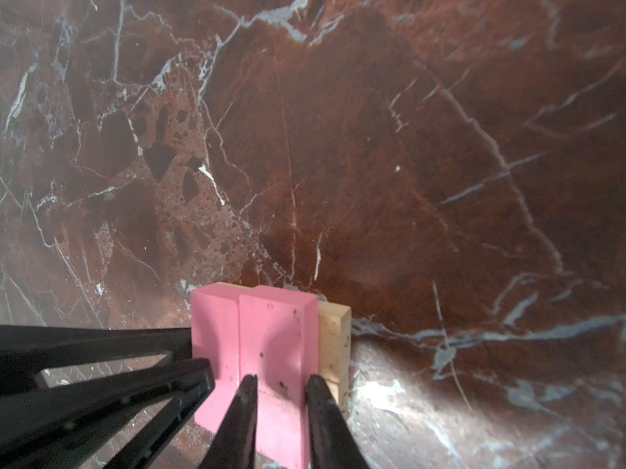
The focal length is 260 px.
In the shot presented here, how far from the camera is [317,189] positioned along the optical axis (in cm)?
11.7

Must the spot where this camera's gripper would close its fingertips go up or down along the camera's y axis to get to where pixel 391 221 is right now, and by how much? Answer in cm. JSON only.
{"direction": "up", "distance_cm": 5.6}

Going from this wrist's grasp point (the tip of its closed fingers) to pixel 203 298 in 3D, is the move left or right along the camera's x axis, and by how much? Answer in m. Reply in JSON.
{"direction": "left", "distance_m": 0.035}

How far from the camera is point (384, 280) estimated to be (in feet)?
0.357

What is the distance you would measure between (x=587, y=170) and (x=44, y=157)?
1.222ft

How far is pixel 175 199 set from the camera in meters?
0.155

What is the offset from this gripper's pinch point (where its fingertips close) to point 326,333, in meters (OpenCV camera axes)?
(0.018, -0.015, 0.011)

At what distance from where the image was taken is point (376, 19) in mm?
102

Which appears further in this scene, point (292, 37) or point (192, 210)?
point (192, 210)

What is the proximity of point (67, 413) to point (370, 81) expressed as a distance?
0.143 meters

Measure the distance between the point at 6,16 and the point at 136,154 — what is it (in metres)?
0.270

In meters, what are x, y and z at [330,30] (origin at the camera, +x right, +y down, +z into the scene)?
(0.006, -0.077, 0.109)

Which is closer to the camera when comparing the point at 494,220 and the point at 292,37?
the point at 494,220

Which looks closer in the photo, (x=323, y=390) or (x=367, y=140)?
(x=323, y=390)

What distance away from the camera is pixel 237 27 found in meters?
0.127

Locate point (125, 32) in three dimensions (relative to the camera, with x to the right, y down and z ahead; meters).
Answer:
(-0.125, -0.127, 0.162)

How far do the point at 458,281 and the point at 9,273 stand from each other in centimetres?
49.4

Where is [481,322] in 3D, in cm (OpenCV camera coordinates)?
(5.6, 2.8, 9.8)

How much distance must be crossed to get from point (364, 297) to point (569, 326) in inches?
2.33

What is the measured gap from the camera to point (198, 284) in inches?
5.98

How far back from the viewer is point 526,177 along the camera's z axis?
90 millimetres

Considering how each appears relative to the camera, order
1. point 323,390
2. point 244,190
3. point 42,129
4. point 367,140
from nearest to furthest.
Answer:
point 323,390
point 367,140
point 244,190
point 42,129

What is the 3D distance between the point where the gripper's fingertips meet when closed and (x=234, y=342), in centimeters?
2.5

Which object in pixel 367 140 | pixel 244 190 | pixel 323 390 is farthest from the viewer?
pixel 244 190

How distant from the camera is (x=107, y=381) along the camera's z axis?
0.079 m

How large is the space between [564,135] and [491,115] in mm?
18

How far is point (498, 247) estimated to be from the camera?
0.094 meters
